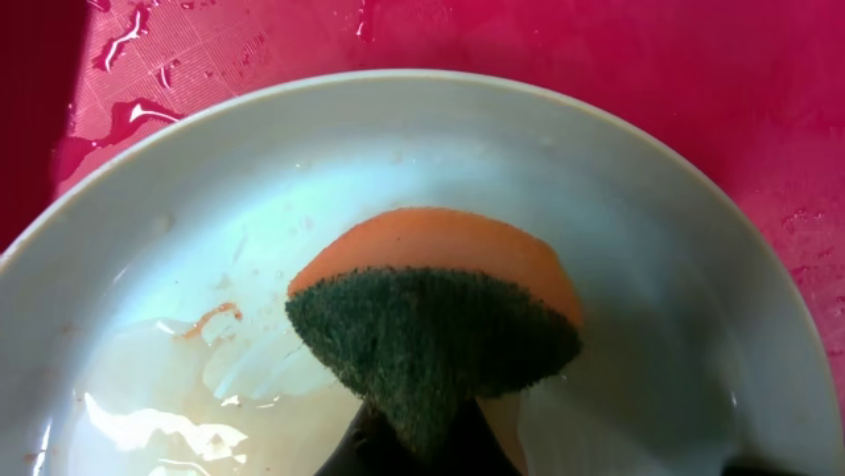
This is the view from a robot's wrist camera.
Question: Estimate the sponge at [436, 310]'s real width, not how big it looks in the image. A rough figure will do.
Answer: approximately 5 cm

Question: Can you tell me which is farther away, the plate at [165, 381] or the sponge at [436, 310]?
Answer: the plate

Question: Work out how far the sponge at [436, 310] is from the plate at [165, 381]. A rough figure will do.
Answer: approximately 7 cm

